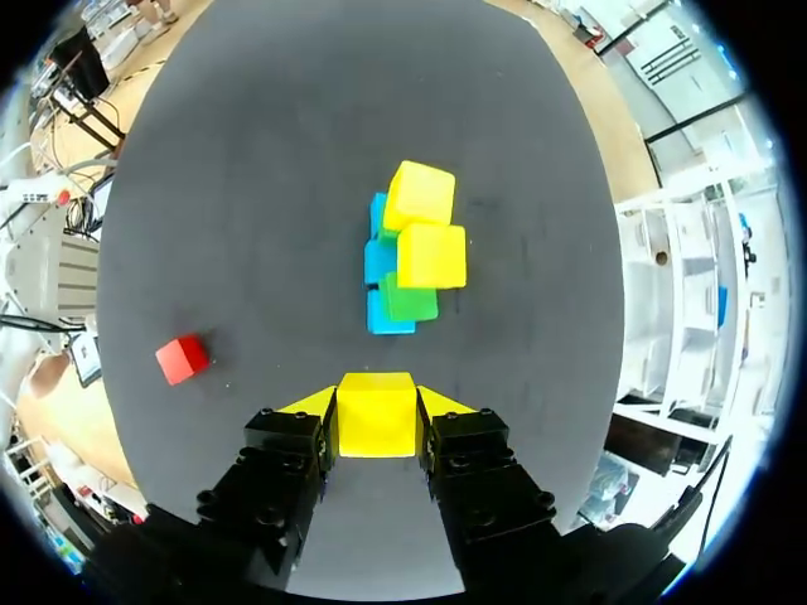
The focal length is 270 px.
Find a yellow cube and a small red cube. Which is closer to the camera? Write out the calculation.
Yellow cube: pixel (430, 248), depth ≈ 12.7 cm
Small red cube: pixel (183, 358), depth ≈ 15.3 cm
Compare the depths: 12.7 < 15.3
Answer: yellow cube
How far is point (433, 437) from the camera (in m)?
0.074
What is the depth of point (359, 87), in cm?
21.4
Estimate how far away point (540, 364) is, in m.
0.240
